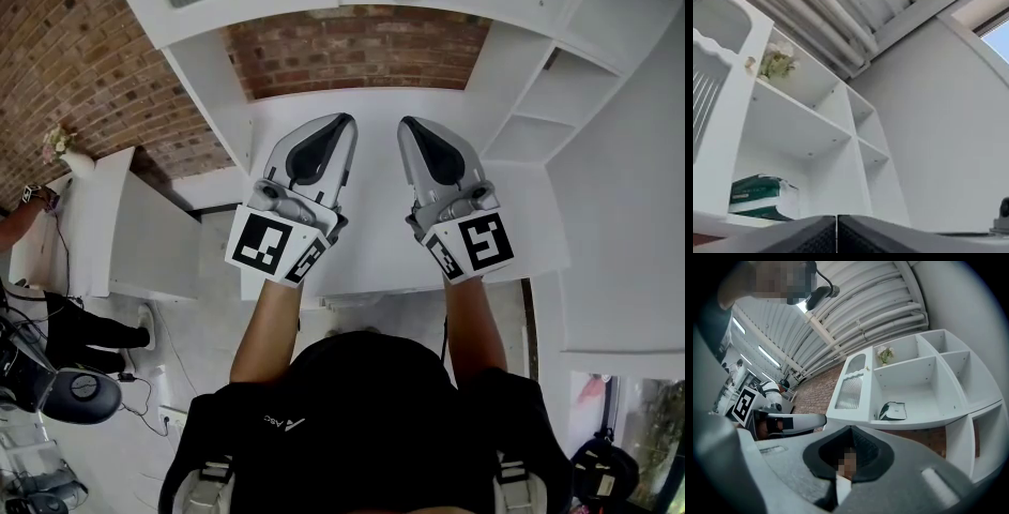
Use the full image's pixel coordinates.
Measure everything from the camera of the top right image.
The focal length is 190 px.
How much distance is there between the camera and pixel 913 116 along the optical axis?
53.07 inches

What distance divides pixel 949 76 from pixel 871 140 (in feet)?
2.582

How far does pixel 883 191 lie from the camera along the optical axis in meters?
0.868

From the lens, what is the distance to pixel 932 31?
59.55 inches

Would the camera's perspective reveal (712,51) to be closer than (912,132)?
Yes

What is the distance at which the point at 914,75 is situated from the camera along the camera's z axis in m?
1.477

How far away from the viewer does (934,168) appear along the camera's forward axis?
1.108 m

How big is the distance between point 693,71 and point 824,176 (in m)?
0.562

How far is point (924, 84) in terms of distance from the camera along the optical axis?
54.69 inches

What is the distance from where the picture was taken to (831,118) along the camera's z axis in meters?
0.831

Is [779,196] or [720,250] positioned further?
[779,196]

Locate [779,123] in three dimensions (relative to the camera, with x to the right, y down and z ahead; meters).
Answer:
(-0.225, -0.007, 0.564)

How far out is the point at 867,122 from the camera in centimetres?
110.2

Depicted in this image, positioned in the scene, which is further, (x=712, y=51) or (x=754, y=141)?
(x=754, y=141)

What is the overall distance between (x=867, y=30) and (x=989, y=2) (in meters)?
1.244

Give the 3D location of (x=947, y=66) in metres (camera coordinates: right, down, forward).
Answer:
(0.745, -0.455, 1.309)

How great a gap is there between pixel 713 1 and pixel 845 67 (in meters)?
1.281

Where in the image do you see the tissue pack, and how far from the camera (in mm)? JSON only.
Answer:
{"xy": [763, 196], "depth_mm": 298}
